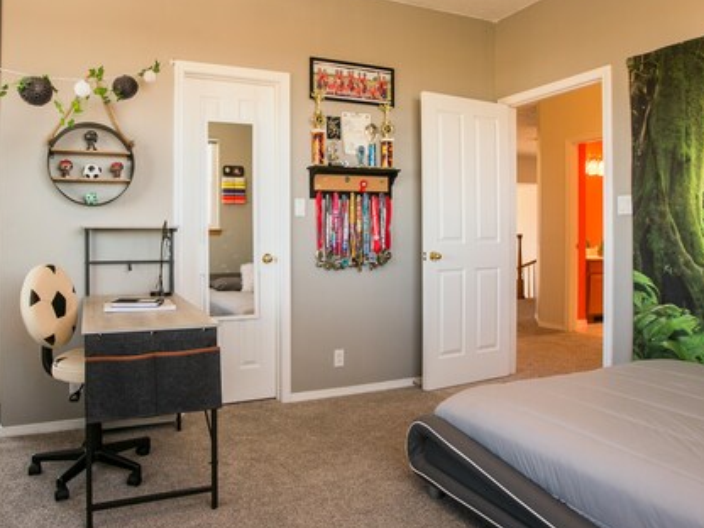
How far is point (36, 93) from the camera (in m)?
2.750
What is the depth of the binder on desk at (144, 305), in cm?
260.2
